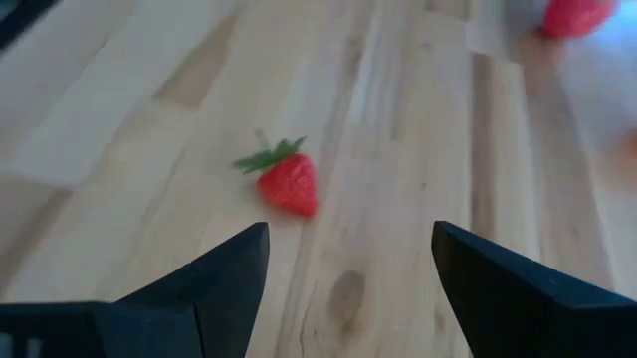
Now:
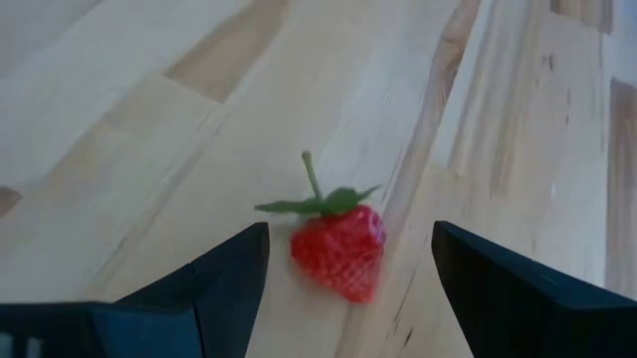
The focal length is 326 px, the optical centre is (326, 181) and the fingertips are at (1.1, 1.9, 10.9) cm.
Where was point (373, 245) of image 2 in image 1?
[307, 175]
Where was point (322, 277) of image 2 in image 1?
[279, 202]
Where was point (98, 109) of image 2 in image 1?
[108, 131]
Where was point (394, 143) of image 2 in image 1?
[321, 116]
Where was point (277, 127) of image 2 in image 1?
[236, 119]
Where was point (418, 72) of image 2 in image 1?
[332, 67]
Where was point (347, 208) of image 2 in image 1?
[289, 155]
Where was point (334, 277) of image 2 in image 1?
[286, 199]
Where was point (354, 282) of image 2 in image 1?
[299, 200]
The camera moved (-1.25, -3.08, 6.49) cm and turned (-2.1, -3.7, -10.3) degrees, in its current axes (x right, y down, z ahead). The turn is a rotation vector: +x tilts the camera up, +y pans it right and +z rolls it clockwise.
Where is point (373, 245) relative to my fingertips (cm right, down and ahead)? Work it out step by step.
Same point in image 1: (307, 175)
Lens distortion: small
Without the rotation = (307, 175) rotated by (2.1, 3.7, 10.3) degrees = (330, 162)
Parallax in y = 162 − 245 = -83 px
Pixels from centre = 162 − 181 = -19 px
Depth = (focal length × move down − pixels from centre × move ahead) / parallax = (326 × (-3.08) − (-19) × 6.49) / (-83) = (-1004.08 − (-123.31)) / (-83) = -880.77 / (-83) = 10.6 cm
Right of the camera = (x − centre x) × depth / focal length = (373 − 326) × 10.6 / 326 = 1.5 cm
Down from the camera = (y − centre y) × depth / focal length = (245 − 181) × 10.6 / 326 = 2.1 cm
From the fingertips = (right, down, depth) − fingertips = (1.5, 2.1, 10.6) − (1.1, 1.9, 10.9) = (0.4, 0.2, -0.3) cm
If I closed now, would that point be between the fingertips? yes
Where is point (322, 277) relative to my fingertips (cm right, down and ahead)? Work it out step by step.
Same point in image 1: (279, 202)
Lens distortion: small
Without the rotation = (279, 202) rotated by (2.1, 3.7, 10.3) degrees = (298, 183)
Parallax in y = 183 − 277 = -94 px
Pixels from centre = 183 − 181 = 2 px
Depth = (focal length × move down − pixels from centre × move ahead) / parallax = (326 × (-3.08) − 2 × 6.49) / (-94) = (-1004.08 − 12.98) / (-94) = -1017.06 / (-94) = 10.8 cm
Right of the camera = (x − centre x) × depth / focal length = (322 − 326) × 10.8 / 326 = -0.1 cm
Down from the camera = (y − centre y) × depth / focal length = (277 − 181) × 10.8 / 326 = 3.2 cm
From the fingertips = (right, down, depth) − fingertips = (-0.1, 3.2, 10.8) − (1.1, 1.9, 10.9) = (-1.2, 1.3, -0.1) cm
If I closed now, would that point be between the fingertips? maybe
